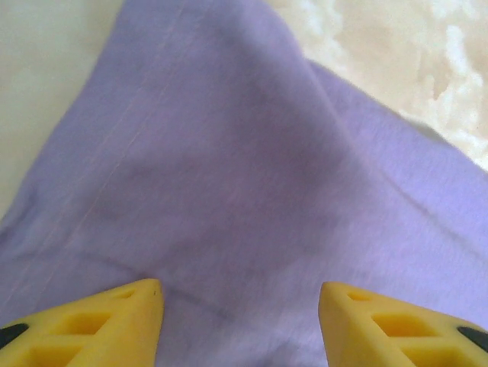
- How far forward along the approach axis does the t-shirt at pixel (244, 168) sit relative to the gripper's fingertips?
- 3.6 centimeters forward.
- Estimate how far the t-shirt at pixel (244, 168) sits to the left or right of the gripper tips.
- Maybe 0.1 centimeters right.
- Up or down from the gripper's aim in the wrist cam: how far to the t-shirt at pixel (244, 168)?
- Roughly 2.8 centimeters up.
